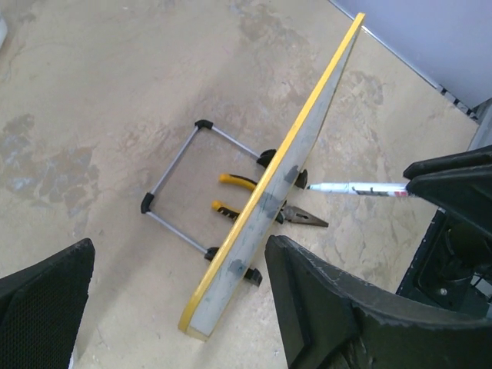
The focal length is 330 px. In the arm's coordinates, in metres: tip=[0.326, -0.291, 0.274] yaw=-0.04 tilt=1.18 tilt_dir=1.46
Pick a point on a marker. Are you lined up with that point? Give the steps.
Marker: at (367, 188)
Spot straight below the gripper: (157, 279)
Offset right in the image: about 0.147 m
Offset up in the image: about 0.056 m
Image right, in the arm's axes = (cos(yaw), sin(yaw)) = (cos(-0.04), sin(-0.04)) = (0.999, -0.040)
Image up, in the arm's axes = (-sin(yaw), cos(yaw)) = (0.040, 0.999)
Move = offset right * image right + offset up * image up = 0.147 * (0.999, -0.040) + 0.056 * (0.040, 0.999) = (0.149, 0.050) m
Goal = tip + move = (0.326, -0.291) + (0.149, 0.050) = (0.475, -0.241) m
Length of the move = sqrt(0.149^2 + 0.050^2) = 0.157 m
Lined up (within 0.02 m)? 0.157 >= 0.02, so no
